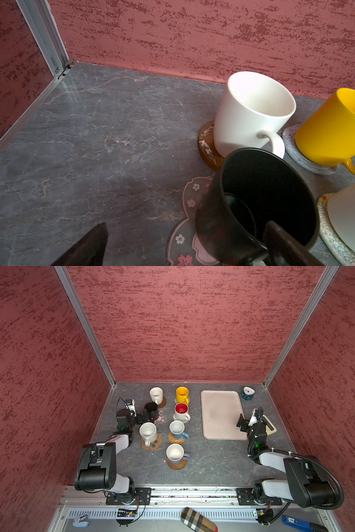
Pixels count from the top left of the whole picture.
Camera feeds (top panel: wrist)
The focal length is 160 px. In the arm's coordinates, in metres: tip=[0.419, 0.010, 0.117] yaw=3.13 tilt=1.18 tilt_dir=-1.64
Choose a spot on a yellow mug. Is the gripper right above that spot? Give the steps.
Yellow mug: pixel (343, 127)
Going straight down, the gripper lands at: (170, 257)
Gap right in the picture ~ 0.226 m
Gap up in the picture ~ 0.134 m
Picture right, in the arm's axes = (cos(yaw), sin(yaw)) = (cos(3.13), sin(3.13)) = (-1.000, 0.012)
Picture up, in the arm's axes = (-sin(yaw), cos(yaw)) = (-0.012, -1.000)
Move = gap right * picture right + gap up * picture up = 0.226 * (-1.000, 0.012) + 0.134 * (-0.012, -1.000) = (-0.228, -0.131) m
Goal = tip + move = (0.419, 0.010) + (-0.228, -0.131) = (0.191, -0.121) m
Length of the move = sqrt((-0.228)**2 + (-0.131)**2) = 0.263 m
Lined up (within 0.02 m)? 0.263 >= 0.02, so no
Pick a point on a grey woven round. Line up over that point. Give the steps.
Grey woven round: pixel (302, 158)
Going straight down, the gripper lands at: (170, 257)
Gap right in the picture ~ 0.228 m
Gap up in the picture ~ 0.140 m
Picture right, in the arm's axes = (cos(yaw), sin(yaw)) = (cos(3.13), sin(3.13)) = (-1.000, 0.012)
Picture up, in the arm's axes = (-sin(yaw), cos(yaw)) = (-0.012, -1.000)
Move = gap right * picture right + gap up * picture up = 0.228 * (-1.000, 0.012) + 0.140 * (-0.012, -1.000) = (-0.230, -0.137) m
Goal = tip + move = (0.419, 0.010) + (-0.230, -0.137) = (0.189, -0.127) m
Length of the move = sqrt((-0.230)**2 + (-0.137)**2) = 0.268 m
Lined up before moving (within 0.02 m)? 0.268 >= 0.02, so no
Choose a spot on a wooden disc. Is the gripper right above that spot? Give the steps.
Wooden disc: pixel (206, 146)
Going straight down, the gripper lands at: (170, 257)
Gap right in the picture ~ 0.050 m
Gap up in the picture ~ 0.139 m
Picture right, in the arm's axes = (cos(yaw), sin(yaw)) = (cos(3.13), sin(3.13)) = (-1.000, 0.012)
Picture up, in the arm's axes = (-sin(yaw), cos(yaw)) = (-0.012, -1.000)
Move = gap right * picture right + gap up * picture up = 0.050 * (-1.000, 0.012) + 0.139 * (-0.012, -1.000) = (-0.052, -0.138) m
Goal = tip + move = (0.419, 0.010) + (-0.052, -0.138) = (0.367, -0.128) m
Length of the move = sqrt((-0.052)**2 + (-0.138)**2) = 0.147 m
Lined up (within 0.02 m)? 0.147 >= 0.02, so no
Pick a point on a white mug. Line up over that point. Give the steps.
White mug: pixel (250, 112)
Going straight down, the gripper lands at: (170, 257)
Gap right in the picture ~ 0.069 m
Gap up in the picture ~ 0.106 m
Picture right, in the arm's axes = (cos(yaw), sin(yaw)) = (cos(3.13), sin(3.13)) = (-1.000, 0.012)
Picture up, in the arm's axes = (-sin(yaw), cos(yaw)) = (-0.012, -1.000)
Move = gap right * picture right + gap up * picture up = 0.069 * (-1.000, 0.012) + 0.106 * (-0.012, -1.000) = (-0.070, -0.105) m
Goal = tip + move = (0.419, 0.010) + (-0.070, -0.105) = (0.349, -0.095) m
Length of the move = sqrt((-0.070)**2 + (-0.105)**2) = 0.126 m
Lined up before moving (within 0.02 m)? 0.126 >= 0.02, so no
